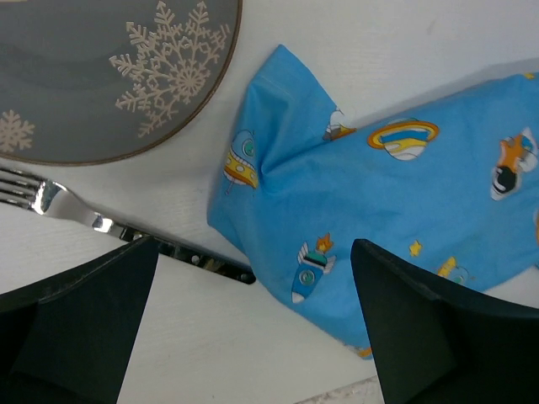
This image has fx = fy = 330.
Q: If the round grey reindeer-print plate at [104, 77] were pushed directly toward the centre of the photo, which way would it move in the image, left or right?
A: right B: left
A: A
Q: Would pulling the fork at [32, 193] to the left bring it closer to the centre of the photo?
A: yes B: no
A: B
